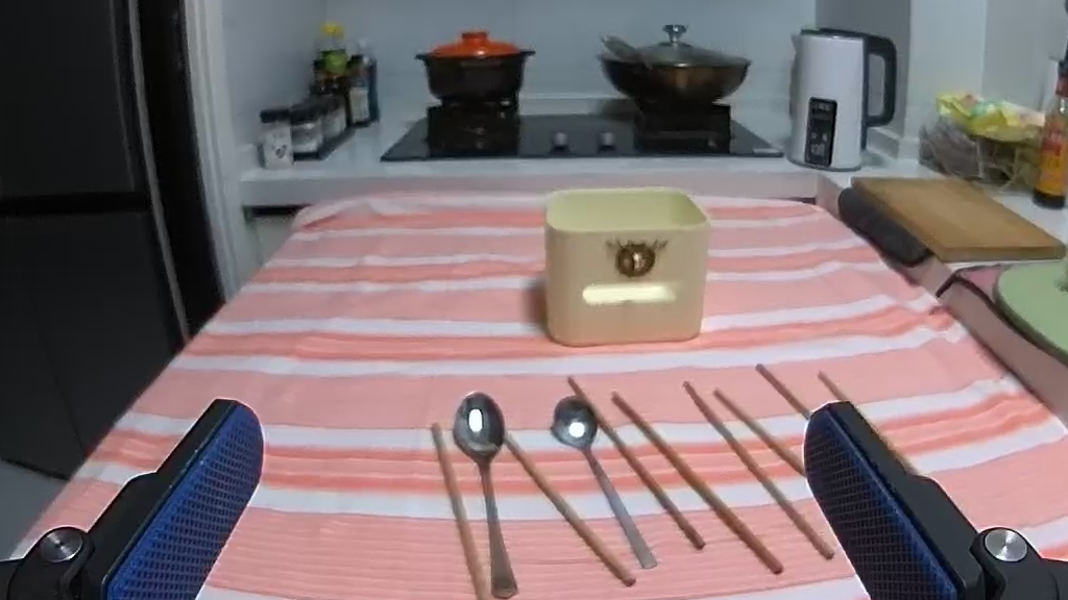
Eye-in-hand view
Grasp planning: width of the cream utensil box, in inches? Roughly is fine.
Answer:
6
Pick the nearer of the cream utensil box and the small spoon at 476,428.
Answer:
small spoon
